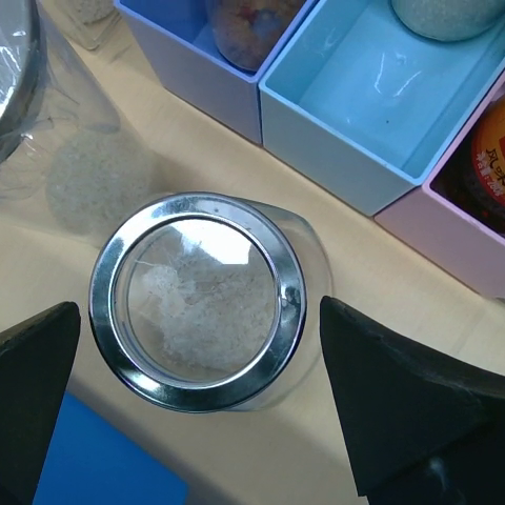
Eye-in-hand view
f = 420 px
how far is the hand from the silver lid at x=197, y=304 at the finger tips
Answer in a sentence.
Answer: The straight-line distance between the gripper tips and the silver lid at x=197, y=304 is 17 mm.
